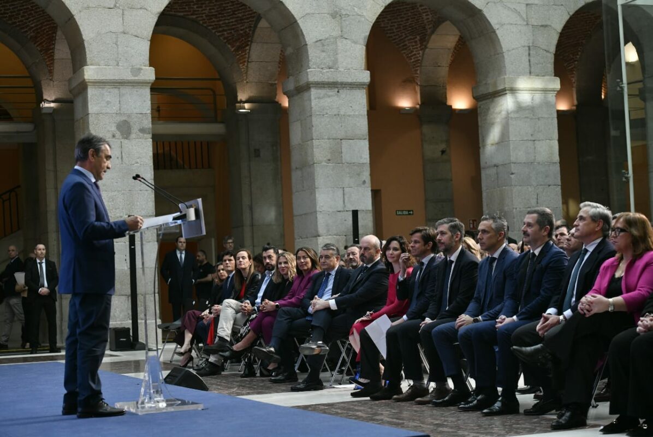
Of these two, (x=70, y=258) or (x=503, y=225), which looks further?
(x=503, y=225)

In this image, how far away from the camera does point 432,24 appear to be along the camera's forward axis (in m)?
19.7

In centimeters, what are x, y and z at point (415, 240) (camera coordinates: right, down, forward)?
(72, 17, 805)

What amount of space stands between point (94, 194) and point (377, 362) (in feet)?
10.4

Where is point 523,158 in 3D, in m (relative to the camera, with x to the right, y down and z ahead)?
(2.98, -0.91, 15.05)

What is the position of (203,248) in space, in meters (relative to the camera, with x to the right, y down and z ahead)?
(-2.61, 0.63, 21.16)

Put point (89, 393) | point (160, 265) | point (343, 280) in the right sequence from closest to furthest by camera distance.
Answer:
point (89, 393)
point (343, 280)
point (160, 265)

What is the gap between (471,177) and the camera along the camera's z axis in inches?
836

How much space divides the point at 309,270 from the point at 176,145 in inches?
490

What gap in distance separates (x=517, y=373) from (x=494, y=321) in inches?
15.8

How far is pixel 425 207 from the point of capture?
20.6 meters

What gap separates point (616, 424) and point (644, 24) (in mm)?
5154

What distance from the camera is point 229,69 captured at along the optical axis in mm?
18969

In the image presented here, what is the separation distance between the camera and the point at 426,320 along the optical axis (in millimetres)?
7559

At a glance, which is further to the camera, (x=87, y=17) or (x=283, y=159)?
(x=283, y=159)

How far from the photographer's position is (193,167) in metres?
22.1

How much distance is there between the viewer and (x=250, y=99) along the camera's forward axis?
1864 cm

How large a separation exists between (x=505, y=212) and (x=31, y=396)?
9521 mm

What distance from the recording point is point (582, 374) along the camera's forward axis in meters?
6.04

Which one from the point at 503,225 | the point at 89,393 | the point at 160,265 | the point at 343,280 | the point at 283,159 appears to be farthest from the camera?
the point at 283,159

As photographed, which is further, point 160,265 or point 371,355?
point 160,265

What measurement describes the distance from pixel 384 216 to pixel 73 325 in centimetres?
1486

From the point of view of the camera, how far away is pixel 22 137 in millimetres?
18656
